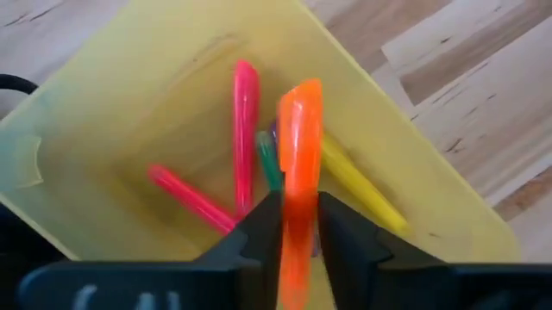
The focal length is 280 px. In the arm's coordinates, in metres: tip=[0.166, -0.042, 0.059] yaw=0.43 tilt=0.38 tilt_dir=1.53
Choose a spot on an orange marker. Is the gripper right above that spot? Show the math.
Orange marker: pixel (291, 137)
Where the gripper would land: (303, 206)
Gap right in the picture ≈ -0.007 m
Gap up in the picture ≈ 0.025 m
Picture right, in the arm's axes = (cos(yaw), sin(yaw)) = (cos(0.43), sin(0.43)) = (0.909, 0.417)
Picture up, in the arm's axes = (-sin(yaw), cos(yaw)) = (-0.417, 0.909)
Move = gap right · picture right + gap up · picture up = -0.007 · (0.909, 0.417) + 0.025 · (-0.417, 0.909) = (-0.017, 0.020) m
Goal = tip + move = (0.166, -0.042) + (-0.017, 0.020) = (0.149, -0.022) m
Distance to move = √((-0.017)² + 0.020²) = 0.026 m
Lined up (within 0.02 m)? 0.026 ≥ 0.02, so no
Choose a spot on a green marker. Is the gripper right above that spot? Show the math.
Green marker: pixel (265, 145)
Where the gripper would land: (303, 206)
Gap right in the picture ≈ -0.007 m
Gap up in the picture ≈ 0.025 m
Picture right, in the arm's axes = (cos(yaw), sin(yaw)) = (cos(0.43), sin(0.43)) = (0.909, 0.417)
Picture up, in the arm's axes = (-sin(yaw), cos(yaw)) = (-0.417, 0.909)
Move = gap right · picture right + gap up · picture up = -0.007 · (0.909, 0.417) + 0.025 · (-0.417, 0.909) = (-0.017, 0.020) m
Goal = tip + move = (0.166, -0.042) + (-0.017, 0.020) = (0.149, -0.022) m
Distance to move = √((-0.017)² + 0.020²) = 0.026 m
Lined up (within 0.02 m)? 0.026 ≥ 0.02, so no
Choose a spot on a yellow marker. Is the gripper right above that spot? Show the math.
Yellow marker: pixel (336, 160)
Where the gripper would land: (303, 206)
Gap right in the picture ≈ 0.037 m
Gap up in the picture ≈ 0.016 m
Picture right, in the arm's axes = (cos(yaw), sin(yaw)) = (cos(0.43), sin(0.43)) = (0.909, 0.417)
Picture up, in the arm's axes = (-sin(yaw), cos(yaw)) = (-0.417, 0.909)
Move = gap right · picture right + gap up · picture up = 0.037 · (0.909, 0.417) + 0.016 · (-0.417, 0.909) = (0.027, 0.030) m
Goal = tip + move = (0.166, -0.042) + (0.027, 0.030) = (0.193, -0.012) m
Distance to move = √(0.027² + 0.030²) = 0.040 m
Lined up (within 0.02 m)? 0.040 ≥ 0.02, so no
